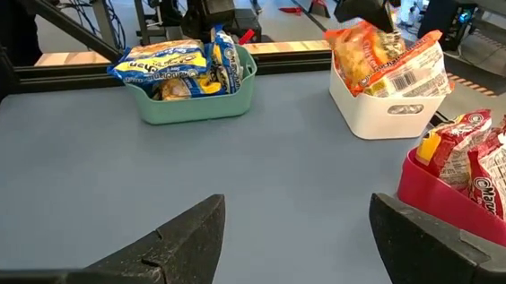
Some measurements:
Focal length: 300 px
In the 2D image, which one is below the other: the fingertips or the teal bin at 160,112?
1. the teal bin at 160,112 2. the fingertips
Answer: 2.
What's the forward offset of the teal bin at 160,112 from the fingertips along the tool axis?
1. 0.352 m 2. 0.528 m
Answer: 1.
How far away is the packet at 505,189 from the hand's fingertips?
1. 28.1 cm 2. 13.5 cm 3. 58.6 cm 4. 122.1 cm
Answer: 1.
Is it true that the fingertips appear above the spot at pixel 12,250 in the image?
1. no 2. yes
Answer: 2.
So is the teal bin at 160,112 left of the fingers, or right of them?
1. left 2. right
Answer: 1.
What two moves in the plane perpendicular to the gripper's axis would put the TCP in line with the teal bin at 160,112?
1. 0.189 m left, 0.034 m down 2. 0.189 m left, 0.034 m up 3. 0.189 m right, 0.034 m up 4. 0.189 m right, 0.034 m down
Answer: 1.
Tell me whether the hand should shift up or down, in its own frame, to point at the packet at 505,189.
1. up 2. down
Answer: 2.
